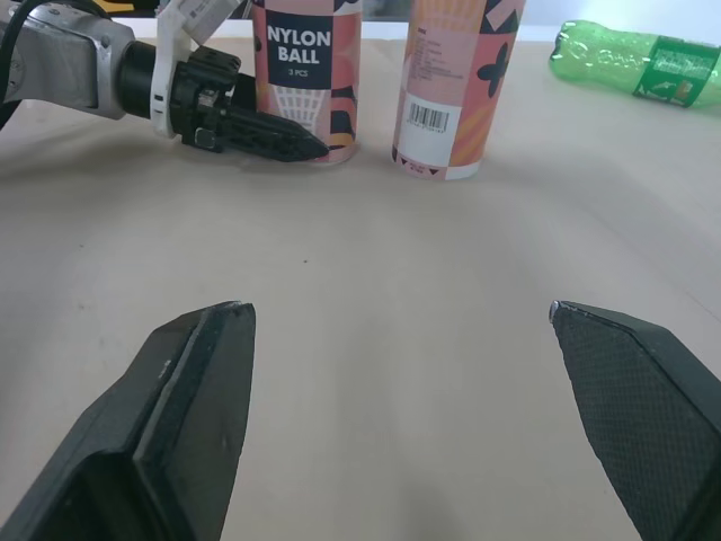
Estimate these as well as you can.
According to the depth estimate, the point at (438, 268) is 22 cm from the camera.
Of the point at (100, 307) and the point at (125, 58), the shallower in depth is the point at (100, 307).
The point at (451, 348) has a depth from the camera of 18 cm.
